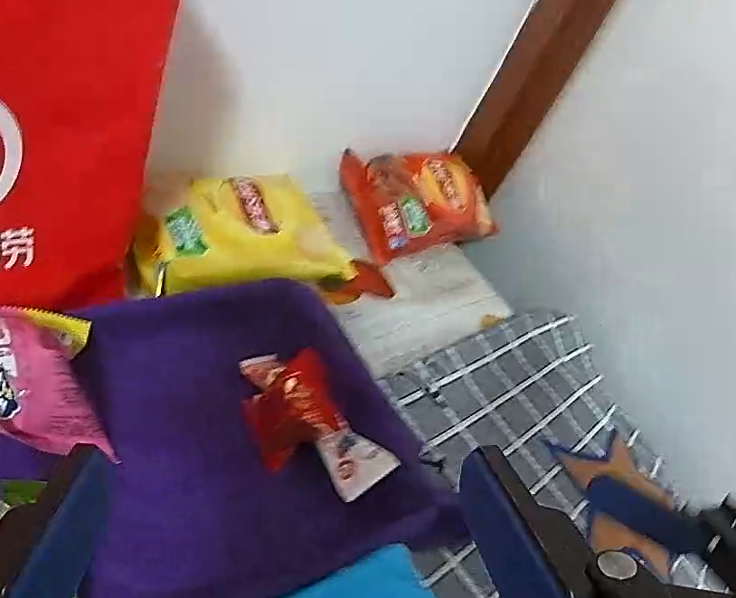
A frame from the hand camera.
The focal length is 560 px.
### how far away is the spot at pixel (471, 156) from the camera in this shot
670 mm

### Camera-to-spot at pixel (350, 349) range?
399 mm

### How far from the camera would you say the spot at pixel (45, 529) is?
72 mm

### How far back from the lens is the spot at pixel (667, 206)?
535 mm

### What is the true 3D distance from the spot at pixel (628, 295) to the spot at pixel (346, 428)?
406 mm

### The spot at pixel (471, 156) to the spot at pixel (667, 206), how far?
250 mm

### What distance is the spot at pixel (628, 295) from the camera at?
592 mm

